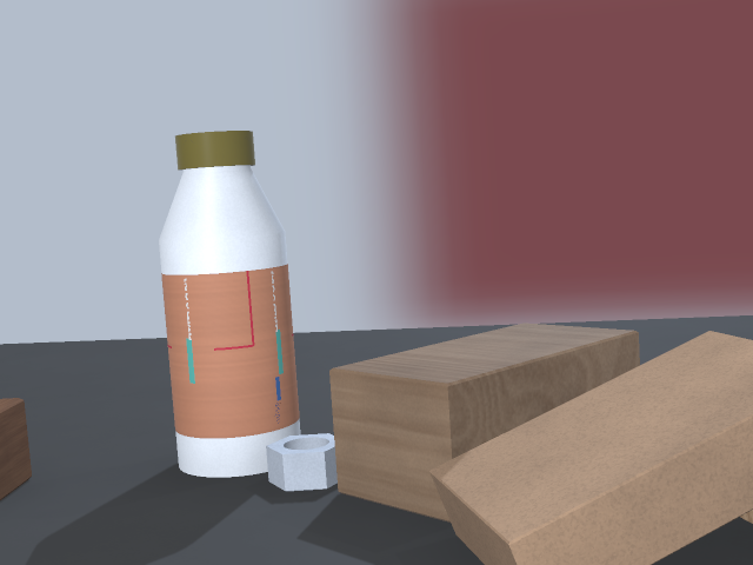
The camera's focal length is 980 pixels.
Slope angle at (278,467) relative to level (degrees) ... 90
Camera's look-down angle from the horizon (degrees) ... 6
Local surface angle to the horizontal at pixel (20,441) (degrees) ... 90
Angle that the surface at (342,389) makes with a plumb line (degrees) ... 0
